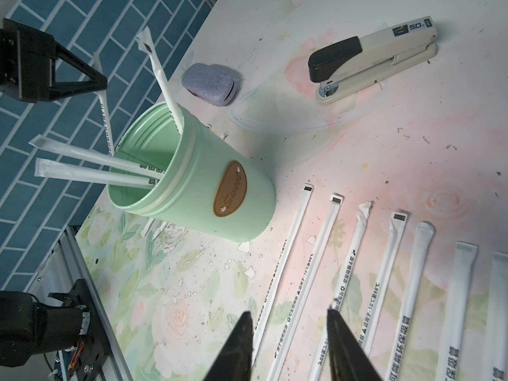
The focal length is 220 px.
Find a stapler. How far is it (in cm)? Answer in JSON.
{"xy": [350, 64], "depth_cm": 27.4}
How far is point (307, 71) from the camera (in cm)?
36.4
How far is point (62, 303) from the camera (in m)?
0.456
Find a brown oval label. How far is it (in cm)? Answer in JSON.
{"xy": [232, 187], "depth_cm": 23.1}
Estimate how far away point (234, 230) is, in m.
0.271
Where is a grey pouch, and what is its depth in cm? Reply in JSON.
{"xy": [208, 82], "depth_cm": 43.1}
